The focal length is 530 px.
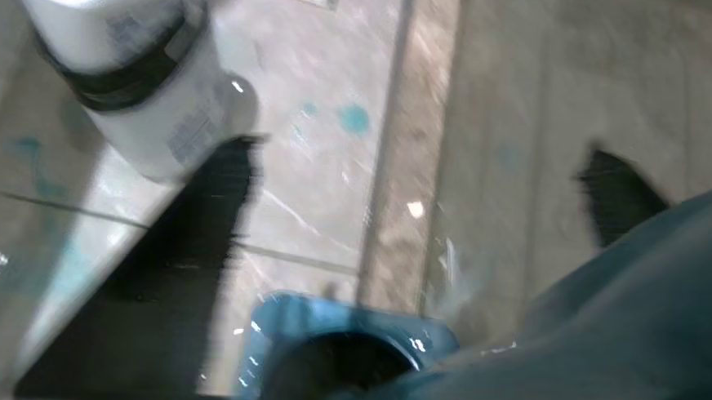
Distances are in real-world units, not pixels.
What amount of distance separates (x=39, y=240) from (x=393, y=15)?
36.6 centimetres

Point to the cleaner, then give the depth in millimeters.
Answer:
(114, 43), 259 millimeters

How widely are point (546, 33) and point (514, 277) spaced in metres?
0.257

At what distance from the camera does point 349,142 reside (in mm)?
468

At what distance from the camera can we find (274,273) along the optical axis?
42.8cm

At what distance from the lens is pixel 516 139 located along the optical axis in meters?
0.482

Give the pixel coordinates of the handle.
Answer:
(662, 345)

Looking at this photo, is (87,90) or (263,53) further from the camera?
(263,53)

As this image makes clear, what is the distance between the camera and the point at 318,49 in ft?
1.606

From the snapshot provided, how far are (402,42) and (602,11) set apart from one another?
0.758 feet

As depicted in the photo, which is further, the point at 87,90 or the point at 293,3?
the point at 293,3

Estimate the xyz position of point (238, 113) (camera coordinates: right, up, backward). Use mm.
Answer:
(-103, 75, -461)

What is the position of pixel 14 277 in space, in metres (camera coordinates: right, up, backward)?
(-0.254, -0.058, -0.397)

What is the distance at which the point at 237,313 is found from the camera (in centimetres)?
39.8

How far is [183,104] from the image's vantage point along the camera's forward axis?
1.132 ft

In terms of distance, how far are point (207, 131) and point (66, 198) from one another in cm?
12.7

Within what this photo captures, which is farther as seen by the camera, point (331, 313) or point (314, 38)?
point (314, 38)

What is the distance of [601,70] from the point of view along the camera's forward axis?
526mm

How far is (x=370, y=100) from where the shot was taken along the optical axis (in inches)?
18.96
